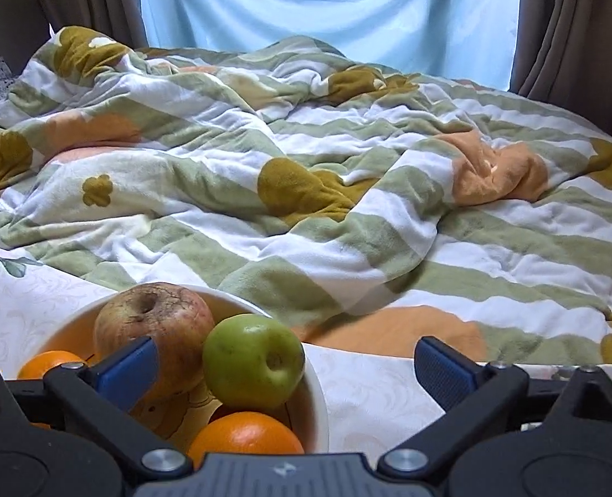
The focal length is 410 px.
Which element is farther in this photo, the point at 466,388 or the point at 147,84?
the point at 147,84

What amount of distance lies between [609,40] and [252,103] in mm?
1007

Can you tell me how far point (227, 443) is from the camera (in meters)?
0.156

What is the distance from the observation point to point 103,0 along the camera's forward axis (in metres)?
1.134

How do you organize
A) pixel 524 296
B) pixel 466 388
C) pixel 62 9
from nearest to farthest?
pixel 466 388, pixel 524 296, pixel 62 9

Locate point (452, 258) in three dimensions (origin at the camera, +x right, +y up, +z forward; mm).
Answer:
(215, -14, 579)

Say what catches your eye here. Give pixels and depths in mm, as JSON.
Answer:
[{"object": "green apple", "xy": [253, 358], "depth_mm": 189}, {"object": "bowl", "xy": [316, 400], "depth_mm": 204}]

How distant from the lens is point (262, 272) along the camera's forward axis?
18.56 inches

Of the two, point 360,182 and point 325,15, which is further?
point 325,15

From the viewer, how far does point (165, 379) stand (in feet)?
0.654

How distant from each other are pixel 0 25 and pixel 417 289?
5.170 ft

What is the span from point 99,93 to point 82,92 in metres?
0.097

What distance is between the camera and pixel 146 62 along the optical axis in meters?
0.882

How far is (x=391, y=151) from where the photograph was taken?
0.725 m

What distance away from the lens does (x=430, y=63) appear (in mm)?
1209

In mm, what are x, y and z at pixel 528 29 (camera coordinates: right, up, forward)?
(641, 615, 926)

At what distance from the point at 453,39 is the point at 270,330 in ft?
4.164

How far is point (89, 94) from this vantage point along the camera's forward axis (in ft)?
2.680
